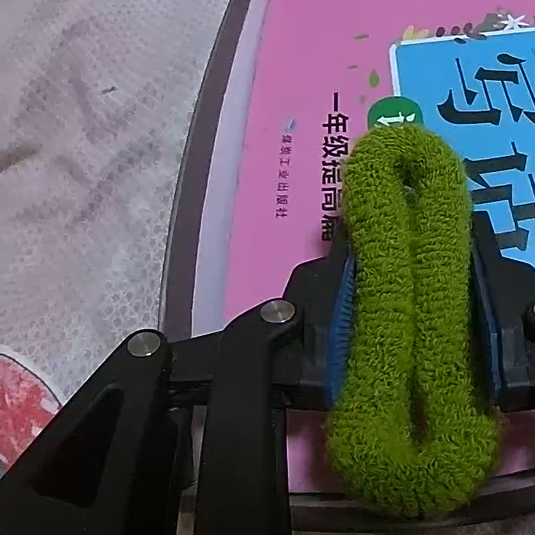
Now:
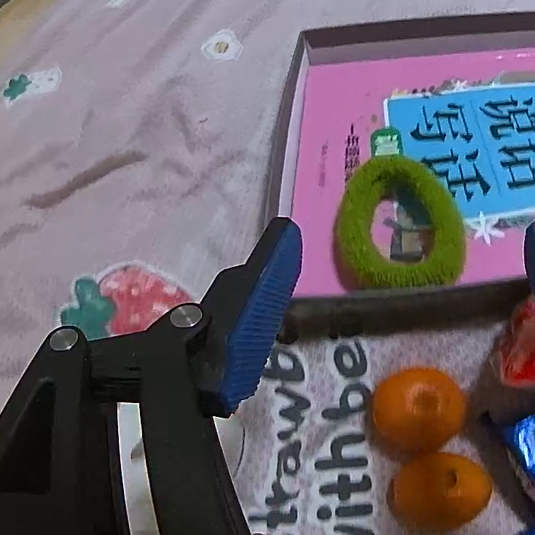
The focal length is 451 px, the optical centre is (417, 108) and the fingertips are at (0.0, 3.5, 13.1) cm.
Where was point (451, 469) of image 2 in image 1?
out of view
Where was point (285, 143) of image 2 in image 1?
[214, 128]
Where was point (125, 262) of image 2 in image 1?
out of view
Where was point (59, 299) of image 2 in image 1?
out of view
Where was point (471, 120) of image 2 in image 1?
out of view
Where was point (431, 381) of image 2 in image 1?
out of view
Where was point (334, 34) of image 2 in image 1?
out of view
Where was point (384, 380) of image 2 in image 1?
out of view
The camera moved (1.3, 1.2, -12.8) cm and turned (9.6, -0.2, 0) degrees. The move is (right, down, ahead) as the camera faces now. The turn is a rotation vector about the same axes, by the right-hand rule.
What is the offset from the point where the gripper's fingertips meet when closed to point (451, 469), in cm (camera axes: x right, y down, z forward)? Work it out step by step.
Same point in image 1: out of view, so can't triangulate
Depth by eye ≈ 13.1 cm
Right of the camera ≈ 1.3 cm
Down from the camera ≈ 13.8 cm
From the fingertips = (right, down, depth) - fingertips = (1.3, 13.8, 13.1) - (0.0, 3.5, 13.1) = (1.3, 10.3, 0.0) cm
If I closed now, would that point be between the fingertips? no
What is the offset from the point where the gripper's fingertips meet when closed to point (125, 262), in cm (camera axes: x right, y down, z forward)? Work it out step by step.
Same point in image 1: out of view, so can't triangulate
Depth by eye ≈ 20.3 cm
Right of the camera ≈ -16.4 cm
Down from the camera ≈ 8.6 cm
From the fingertips = (right, down, depth) - fingertips = (-16.4, 8.6, 20.3) - (0.0, 3.5, 13.1) = (-16.4, 5.1, 7.2) cm
If I closed now, would that point be between the fingertips? no
